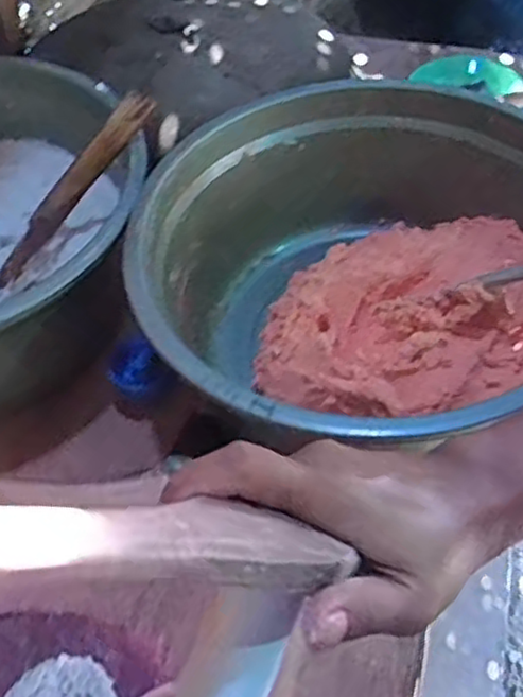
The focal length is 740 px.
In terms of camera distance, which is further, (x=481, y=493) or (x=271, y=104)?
(x=271, y=104)

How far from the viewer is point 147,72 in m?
0.93

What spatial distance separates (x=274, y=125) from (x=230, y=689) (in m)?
0.59

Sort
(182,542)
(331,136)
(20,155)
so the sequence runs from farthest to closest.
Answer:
(20,155) → (331,136) → (182,542)

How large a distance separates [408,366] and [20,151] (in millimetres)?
536

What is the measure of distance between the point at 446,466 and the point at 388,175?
52.4 centimetres

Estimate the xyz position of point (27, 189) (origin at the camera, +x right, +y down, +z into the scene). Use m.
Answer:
(-0.255, -0.175, 0.820)

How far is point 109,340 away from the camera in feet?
2.31

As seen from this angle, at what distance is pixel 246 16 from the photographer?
102.0 cm

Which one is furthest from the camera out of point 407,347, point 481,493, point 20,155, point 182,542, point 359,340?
point 20,155

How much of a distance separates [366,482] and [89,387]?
47.3cm

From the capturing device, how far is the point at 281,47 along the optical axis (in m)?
0.95

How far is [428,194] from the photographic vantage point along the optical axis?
0.79m

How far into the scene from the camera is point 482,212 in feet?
2.52

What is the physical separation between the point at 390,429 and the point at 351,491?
0.671ft

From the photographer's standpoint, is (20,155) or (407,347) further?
(20,155)

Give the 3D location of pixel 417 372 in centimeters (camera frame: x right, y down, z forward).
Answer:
(13.0, 2.0, 60.7)

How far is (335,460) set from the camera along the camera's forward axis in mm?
294

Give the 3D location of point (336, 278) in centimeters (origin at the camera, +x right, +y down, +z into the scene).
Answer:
(7.4, -6.8, 71.1)

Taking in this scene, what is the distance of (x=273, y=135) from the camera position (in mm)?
755

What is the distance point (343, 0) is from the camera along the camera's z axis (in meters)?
1.95

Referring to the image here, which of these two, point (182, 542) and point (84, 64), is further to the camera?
point (84, 64)

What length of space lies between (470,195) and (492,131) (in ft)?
0.26
